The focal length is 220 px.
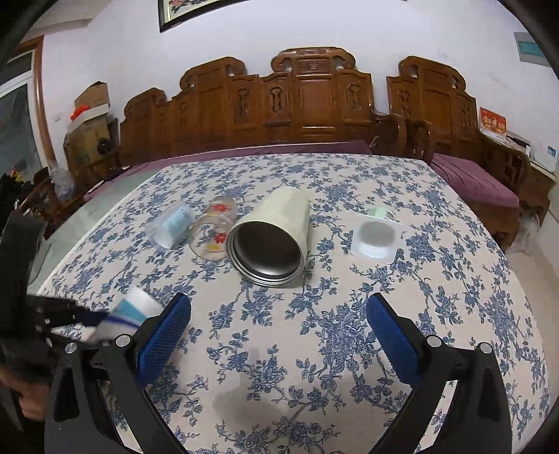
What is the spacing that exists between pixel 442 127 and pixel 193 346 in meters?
1.593

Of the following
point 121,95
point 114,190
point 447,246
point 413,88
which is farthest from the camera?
point 121,95

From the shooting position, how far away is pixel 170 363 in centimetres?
18.0

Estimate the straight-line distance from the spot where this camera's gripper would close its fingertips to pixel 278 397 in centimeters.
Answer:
11.0

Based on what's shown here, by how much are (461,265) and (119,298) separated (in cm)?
52.0

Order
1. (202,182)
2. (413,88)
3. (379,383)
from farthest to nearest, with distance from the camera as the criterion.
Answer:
1. (413,88)
2. (202,182)
3. (379,383)

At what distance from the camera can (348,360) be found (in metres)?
0.172

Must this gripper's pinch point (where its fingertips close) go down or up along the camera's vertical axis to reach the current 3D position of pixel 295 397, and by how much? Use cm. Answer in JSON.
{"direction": "down", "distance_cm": 10.7}

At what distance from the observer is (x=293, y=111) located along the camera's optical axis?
1162 millimetres

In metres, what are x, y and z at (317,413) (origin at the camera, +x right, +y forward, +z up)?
(0.033, 0.135, -0.152)

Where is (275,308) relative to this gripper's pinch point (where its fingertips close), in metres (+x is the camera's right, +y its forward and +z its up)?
(-0.005, 0.104, -0.046)

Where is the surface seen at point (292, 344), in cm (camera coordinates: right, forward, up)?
(1.4, 19.5, -10.9)

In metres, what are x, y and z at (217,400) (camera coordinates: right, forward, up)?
(-0.056, 0.150, -0.153)

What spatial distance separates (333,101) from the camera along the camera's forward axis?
1.080 meters

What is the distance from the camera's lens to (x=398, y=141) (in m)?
0.629

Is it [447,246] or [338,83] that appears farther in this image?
[338,83]

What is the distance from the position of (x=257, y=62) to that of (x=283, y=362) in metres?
1.538

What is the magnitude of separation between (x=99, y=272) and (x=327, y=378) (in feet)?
1.375

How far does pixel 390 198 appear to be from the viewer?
398 millimetres

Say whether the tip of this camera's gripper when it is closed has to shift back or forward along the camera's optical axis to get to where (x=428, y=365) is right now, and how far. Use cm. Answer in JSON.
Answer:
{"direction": "back", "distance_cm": 7.7}

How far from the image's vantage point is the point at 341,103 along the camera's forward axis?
1.075 meters

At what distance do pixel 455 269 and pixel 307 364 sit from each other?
247 millimetres

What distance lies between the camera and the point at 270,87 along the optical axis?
112.4 cm

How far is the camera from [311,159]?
2.022 feet

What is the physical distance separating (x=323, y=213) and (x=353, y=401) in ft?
0.987

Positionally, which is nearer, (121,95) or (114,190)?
(114,190)

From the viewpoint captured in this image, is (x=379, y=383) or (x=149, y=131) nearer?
(x=379, y=383)
